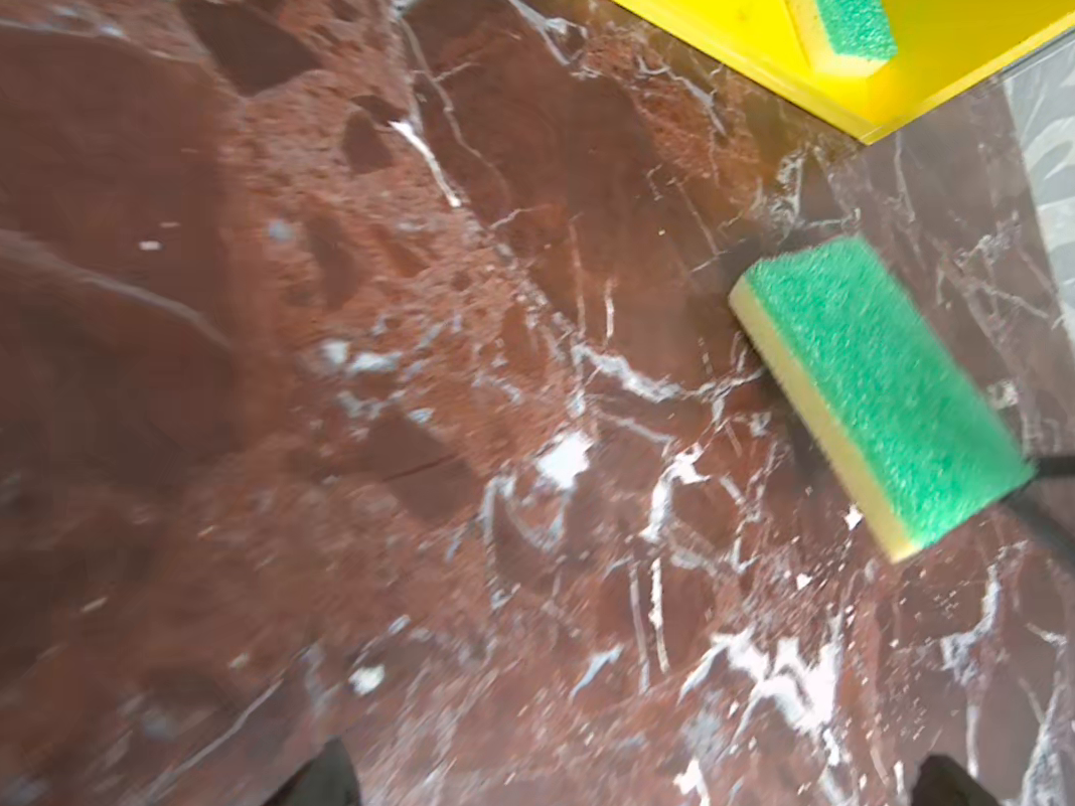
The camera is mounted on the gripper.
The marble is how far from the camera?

14.9 centimetres

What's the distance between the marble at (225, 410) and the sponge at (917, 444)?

22.0 centimetres

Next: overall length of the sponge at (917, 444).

11.4 centimetres

